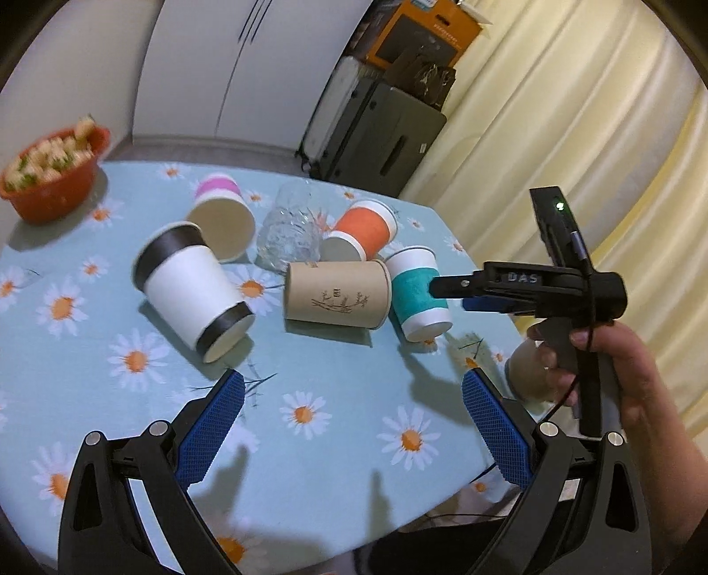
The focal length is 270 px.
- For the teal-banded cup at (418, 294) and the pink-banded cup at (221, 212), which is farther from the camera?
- The teal-banded cup.
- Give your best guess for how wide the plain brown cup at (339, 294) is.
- 5.8 cm.
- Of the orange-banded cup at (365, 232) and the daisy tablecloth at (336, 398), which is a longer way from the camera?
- The orange-banded cup.
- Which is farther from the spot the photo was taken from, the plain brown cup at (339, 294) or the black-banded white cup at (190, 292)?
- The plain brown cup.
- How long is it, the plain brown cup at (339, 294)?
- 9.5 cm.
